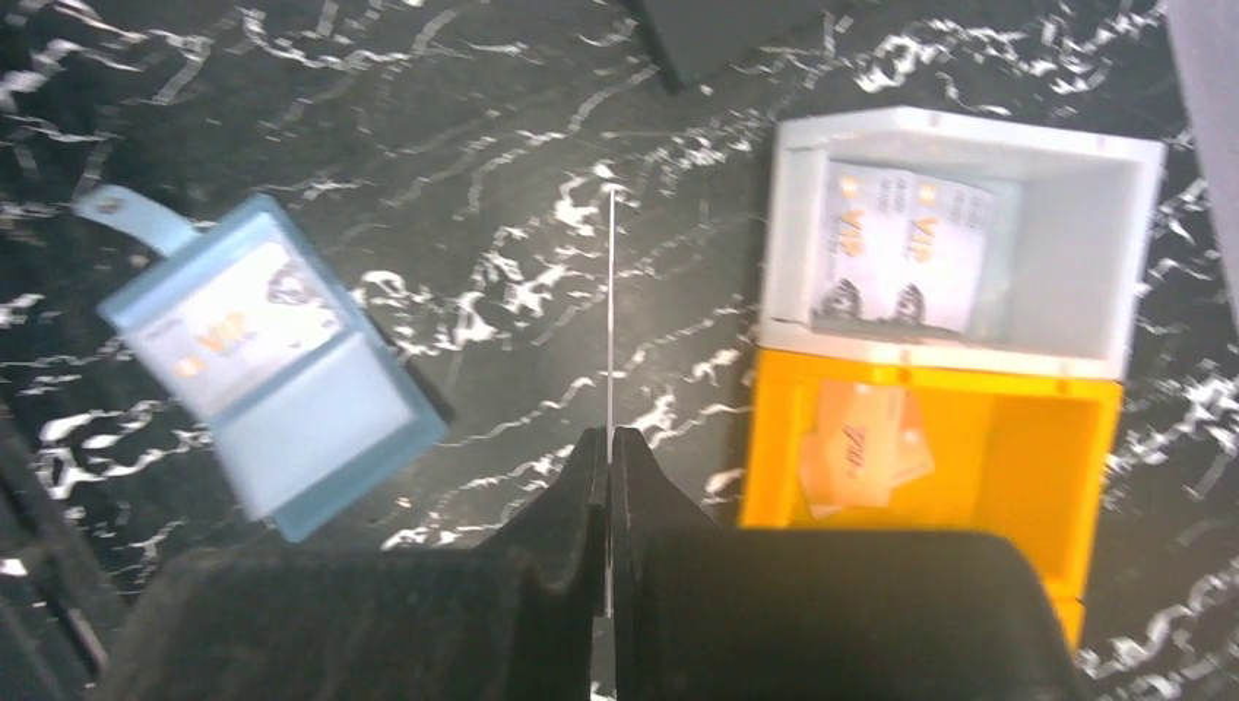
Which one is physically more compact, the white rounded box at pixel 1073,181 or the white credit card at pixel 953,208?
The white credit card.
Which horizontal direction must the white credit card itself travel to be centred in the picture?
Left.
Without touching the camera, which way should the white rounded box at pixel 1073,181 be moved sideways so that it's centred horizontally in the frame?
Left.
